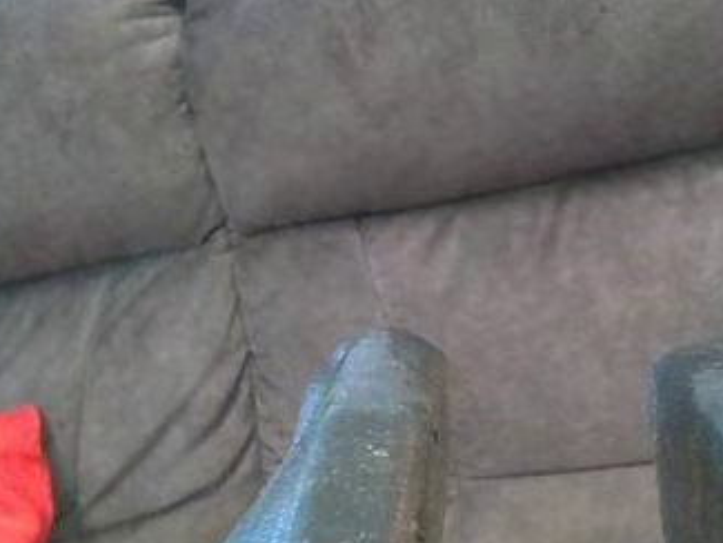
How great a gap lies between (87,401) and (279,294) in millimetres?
160

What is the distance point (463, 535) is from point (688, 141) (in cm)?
29.7

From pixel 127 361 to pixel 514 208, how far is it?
29.6 centimetres

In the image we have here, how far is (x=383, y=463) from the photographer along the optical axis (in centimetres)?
6.8

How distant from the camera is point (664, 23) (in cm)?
50.3

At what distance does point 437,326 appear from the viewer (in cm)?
58.8

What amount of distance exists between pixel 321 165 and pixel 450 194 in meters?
0.085

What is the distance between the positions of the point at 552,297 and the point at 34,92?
0.362m

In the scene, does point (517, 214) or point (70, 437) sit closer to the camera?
point (517, 214)

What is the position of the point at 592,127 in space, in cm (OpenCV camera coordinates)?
(14.1, -8.8, 53.9)

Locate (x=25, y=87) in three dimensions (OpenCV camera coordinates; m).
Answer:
(-0.216, -0.119, 0.626)

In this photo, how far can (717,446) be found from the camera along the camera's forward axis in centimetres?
6.7

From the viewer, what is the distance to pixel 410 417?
7.4 centimetres

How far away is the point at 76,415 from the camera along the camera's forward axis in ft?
2.190

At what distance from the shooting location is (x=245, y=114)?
603 millimetres

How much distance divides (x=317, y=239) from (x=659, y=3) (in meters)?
0.268

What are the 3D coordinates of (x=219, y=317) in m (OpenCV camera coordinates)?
(-0.098, 0.032, 0.653)

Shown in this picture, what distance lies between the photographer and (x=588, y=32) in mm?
514

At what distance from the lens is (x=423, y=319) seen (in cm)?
59.1

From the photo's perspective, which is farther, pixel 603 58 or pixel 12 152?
pixel 12 152

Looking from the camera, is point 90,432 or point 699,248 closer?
point 699,248
